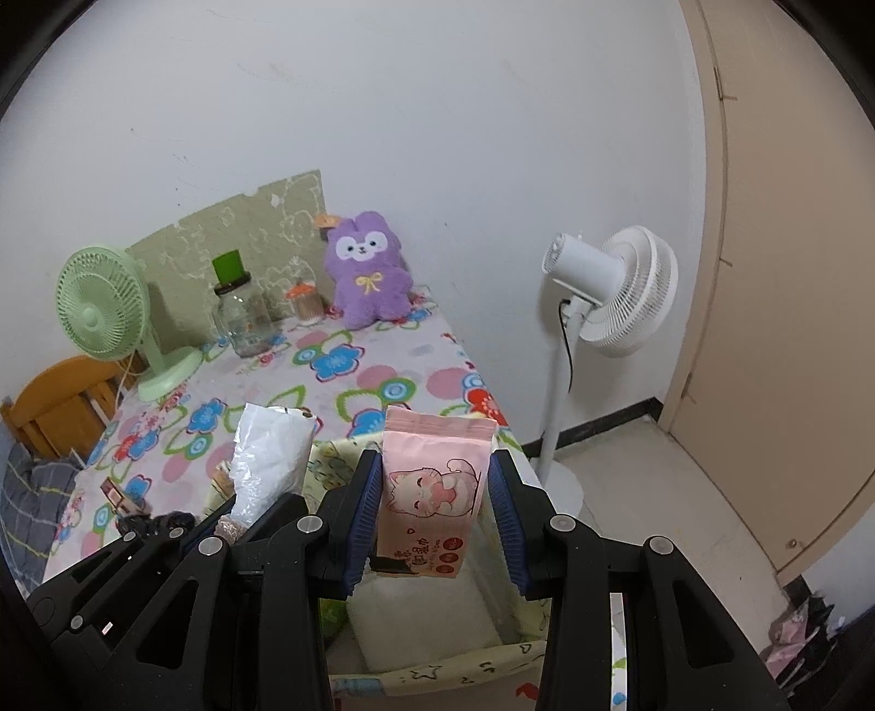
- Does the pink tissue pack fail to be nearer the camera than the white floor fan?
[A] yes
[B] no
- B
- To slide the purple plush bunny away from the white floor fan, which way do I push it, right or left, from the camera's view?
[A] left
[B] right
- A
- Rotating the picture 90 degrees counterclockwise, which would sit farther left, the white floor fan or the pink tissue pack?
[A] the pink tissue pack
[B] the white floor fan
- B
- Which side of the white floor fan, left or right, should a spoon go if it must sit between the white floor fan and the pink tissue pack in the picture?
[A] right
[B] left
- B
